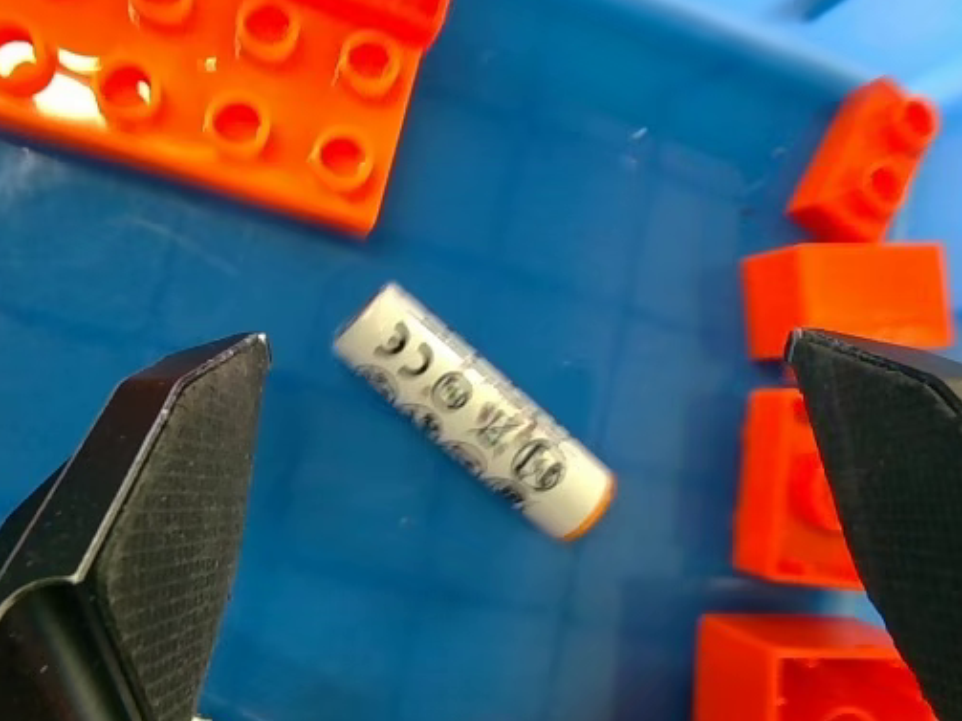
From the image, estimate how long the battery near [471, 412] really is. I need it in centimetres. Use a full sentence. At its longest, the battery near [471, 412] measures roughly 5.1 centimetres.
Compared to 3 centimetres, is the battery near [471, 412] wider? Nope.
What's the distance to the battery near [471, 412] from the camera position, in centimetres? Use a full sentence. Measured from the camera, the battery near [471, 412] is 11.8 centimetres away.
